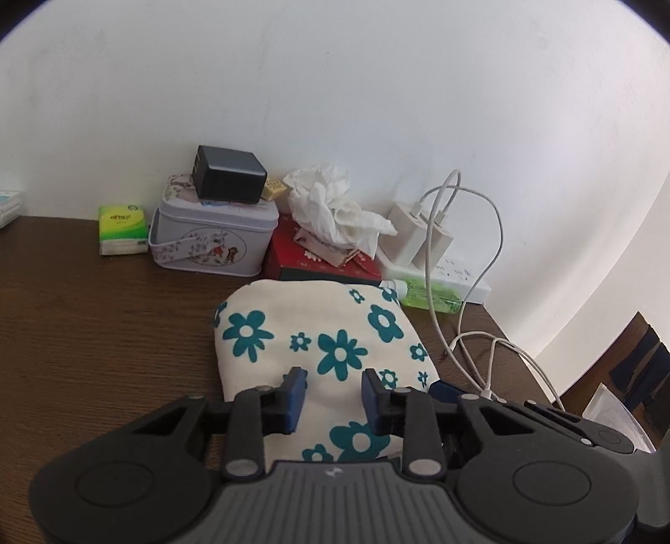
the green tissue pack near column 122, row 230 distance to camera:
22.0 cm.
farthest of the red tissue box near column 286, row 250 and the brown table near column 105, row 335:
The red tissue box.
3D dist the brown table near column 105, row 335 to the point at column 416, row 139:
35.0 cm.
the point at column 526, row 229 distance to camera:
46.5 cm.
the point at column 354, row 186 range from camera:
32.9 cm.
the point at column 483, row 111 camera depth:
29.4 cm.
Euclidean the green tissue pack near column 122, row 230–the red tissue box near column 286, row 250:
15.3 cm.
